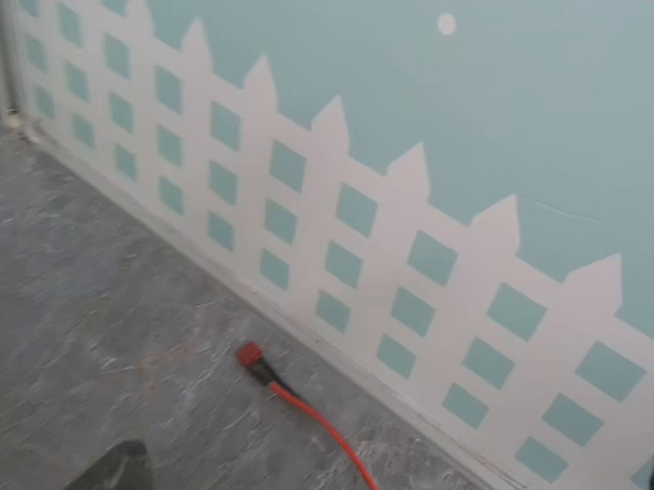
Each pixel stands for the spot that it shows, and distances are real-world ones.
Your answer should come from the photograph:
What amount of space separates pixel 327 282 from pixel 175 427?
0.452 ft

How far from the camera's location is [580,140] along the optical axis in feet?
0.777

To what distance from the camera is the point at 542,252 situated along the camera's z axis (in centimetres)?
27.9

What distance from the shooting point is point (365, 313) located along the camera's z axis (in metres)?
0.394

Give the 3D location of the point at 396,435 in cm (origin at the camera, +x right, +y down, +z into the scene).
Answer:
(4.7, 11.2, 33.7)

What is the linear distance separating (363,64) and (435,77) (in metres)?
0.047

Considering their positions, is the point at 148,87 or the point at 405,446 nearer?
the point at 405,446

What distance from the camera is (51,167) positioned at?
0.466 m

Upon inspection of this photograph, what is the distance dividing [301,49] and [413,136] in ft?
0.292

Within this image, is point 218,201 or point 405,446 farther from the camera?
point 218,201

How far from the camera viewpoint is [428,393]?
1.272 ft

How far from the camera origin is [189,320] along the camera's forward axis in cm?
37.5

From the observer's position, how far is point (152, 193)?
1.623 feet

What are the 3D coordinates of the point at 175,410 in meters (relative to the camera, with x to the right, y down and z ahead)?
(-0.086, 0.089, 0.330)

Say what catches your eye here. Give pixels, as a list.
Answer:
- red wire (339, 439)

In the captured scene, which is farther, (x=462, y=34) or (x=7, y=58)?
(x=7, y=58)

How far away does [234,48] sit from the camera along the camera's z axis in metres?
0.353

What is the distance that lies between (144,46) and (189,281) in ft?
0.566
